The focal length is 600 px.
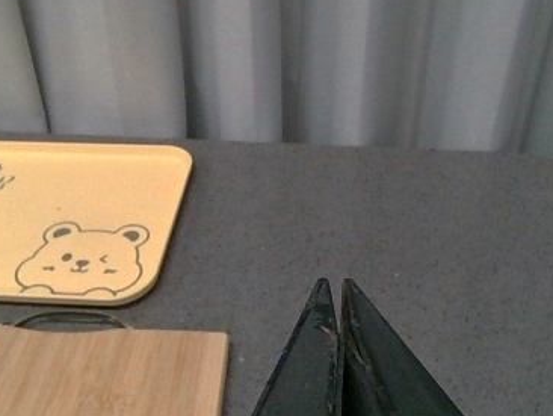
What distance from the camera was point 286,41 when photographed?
64.2 centimetres

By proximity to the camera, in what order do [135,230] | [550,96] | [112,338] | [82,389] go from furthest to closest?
[550,96] > [135,230] > [112,338] > [82,389]

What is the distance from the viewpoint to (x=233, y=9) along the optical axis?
0.596 meters

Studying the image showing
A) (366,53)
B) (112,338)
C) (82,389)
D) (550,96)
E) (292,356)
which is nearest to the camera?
(292,356)

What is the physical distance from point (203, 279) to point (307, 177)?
0.179 metres

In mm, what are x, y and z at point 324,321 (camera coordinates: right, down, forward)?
(7, 16, 88)

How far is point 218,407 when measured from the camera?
0.388m

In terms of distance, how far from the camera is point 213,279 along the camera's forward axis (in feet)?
1.643

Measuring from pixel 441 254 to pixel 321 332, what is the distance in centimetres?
46.1

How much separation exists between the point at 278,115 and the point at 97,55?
8.20 inches

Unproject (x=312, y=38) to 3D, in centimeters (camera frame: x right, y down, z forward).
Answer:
(3.8, -18.3, 64.0)

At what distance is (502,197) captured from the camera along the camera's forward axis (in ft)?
1.955

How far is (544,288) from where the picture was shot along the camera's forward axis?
0.493 meters

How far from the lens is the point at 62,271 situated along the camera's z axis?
505 millimetres

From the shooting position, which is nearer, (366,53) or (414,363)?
(414,363)

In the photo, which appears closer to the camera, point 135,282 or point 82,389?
point 82,389

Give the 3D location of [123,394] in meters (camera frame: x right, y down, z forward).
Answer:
(-0.099, 0.119, 0.395)

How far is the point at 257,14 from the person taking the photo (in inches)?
23.53

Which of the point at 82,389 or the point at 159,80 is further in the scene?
the point at 159,80

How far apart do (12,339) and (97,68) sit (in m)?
0.319

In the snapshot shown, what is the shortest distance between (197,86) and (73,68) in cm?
13.7

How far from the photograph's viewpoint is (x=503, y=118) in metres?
0.659

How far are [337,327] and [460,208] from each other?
20.52 inches
